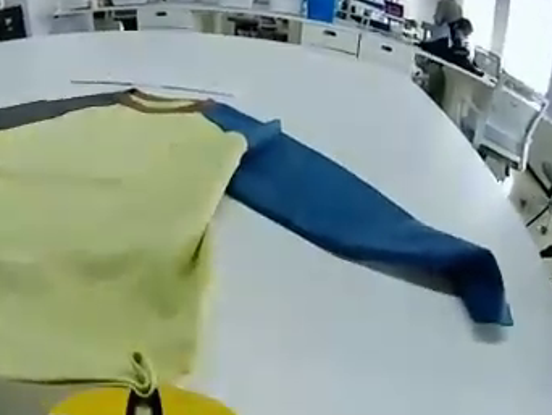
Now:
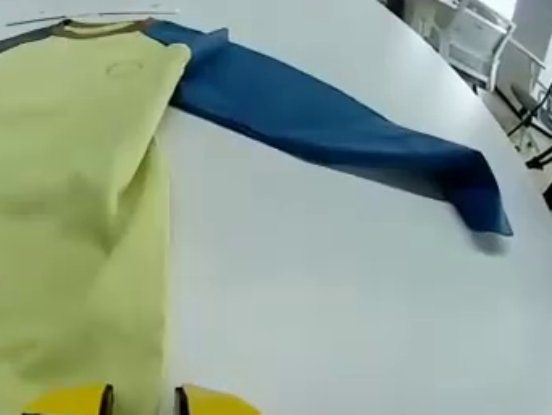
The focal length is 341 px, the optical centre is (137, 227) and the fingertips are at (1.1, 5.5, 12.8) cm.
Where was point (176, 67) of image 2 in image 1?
[234, 156]
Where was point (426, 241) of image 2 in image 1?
[434, 333]
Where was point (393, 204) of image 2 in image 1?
[408, 299]
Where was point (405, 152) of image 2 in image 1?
[425, 252]
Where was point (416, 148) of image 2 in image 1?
[434, 248]
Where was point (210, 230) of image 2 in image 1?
[248, 310]
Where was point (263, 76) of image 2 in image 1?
[308, 170]
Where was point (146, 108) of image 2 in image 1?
[204, 193]
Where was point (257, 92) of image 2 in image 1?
[301, 186]
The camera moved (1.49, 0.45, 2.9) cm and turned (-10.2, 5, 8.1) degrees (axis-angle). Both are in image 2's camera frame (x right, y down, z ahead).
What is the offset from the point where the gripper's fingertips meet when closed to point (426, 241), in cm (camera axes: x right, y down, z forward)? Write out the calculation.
Match in image 1: (434, 333)
Lens distortion: too large to triangulate
Depth by eye: about 14.2 cm
Right of the camera: about 16.4 cm
Down from the camera: about 0.8 cm
Offset = (right, down, depth) - fingertips = (16.4, 0.8, 14.2) - (1.1, 5.5, 12.8) = (15.3, -4.7, 1.4) cm
Between the fingers? no
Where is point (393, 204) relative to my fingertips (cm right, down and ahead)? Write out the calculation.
Match in image 1: (408, 299)
Lens distortion: too large to triangulate
Depth by eye: about 16.1 cm
Right of the camera: about 15.2 cm
Down from the camera: about -1.4 cm
Offset = (right, down, depth) - fingertips = (15.2, -1.4, 16.1) - (1.1, 5.5, 12.8) = (14.1, -6.9, 3.3) cm
Between the fingers? no
